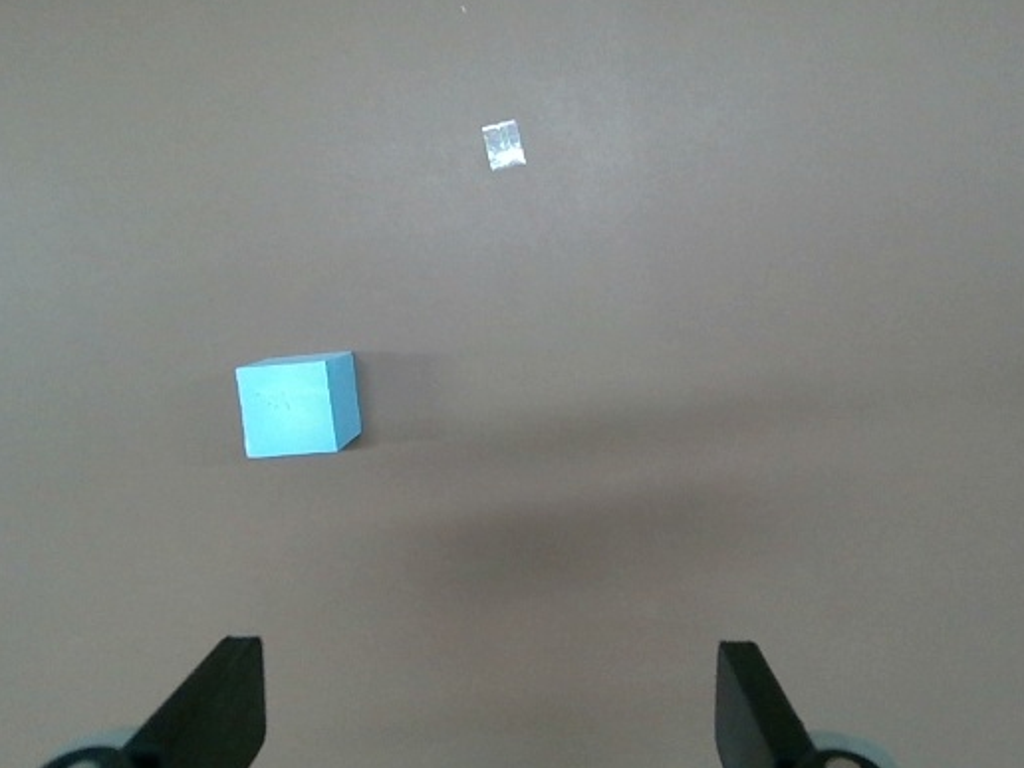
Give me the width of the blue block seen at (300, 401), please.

7.5 cm.

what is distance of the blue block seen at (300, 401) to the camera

49.6 cm.

